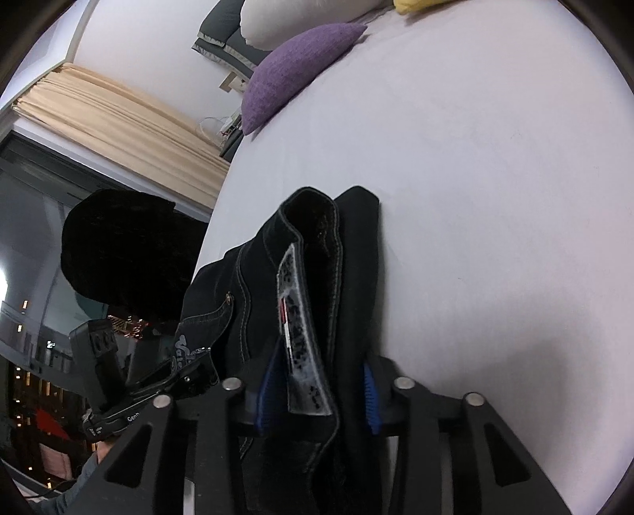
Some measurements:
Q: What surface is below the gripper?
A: A white bed
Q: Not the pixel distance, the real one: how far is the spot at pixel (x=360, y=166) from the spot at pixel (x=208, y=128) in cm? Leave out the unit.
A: 211.5
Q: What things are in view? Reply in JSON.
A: ["black stitched fabric", "grey patch", "white bed", "purple cushion", "white cushion", "yellow cushion", "dark grey cushions", "tan curtain or blind", "window", "gripper jaws", "dark handheld device"]
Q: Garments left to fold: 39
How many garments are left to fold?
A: There are 39 garments left to fold.
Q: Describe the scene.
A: A gripper is holding folded black fabric with pale stitching and a grey patch, over a white bed. Purple, white and yellow cushions lie at the far end of the bed. On the left are a tan curtain or blind, a dark window with lights showing in it, and another dark gripper-like device.
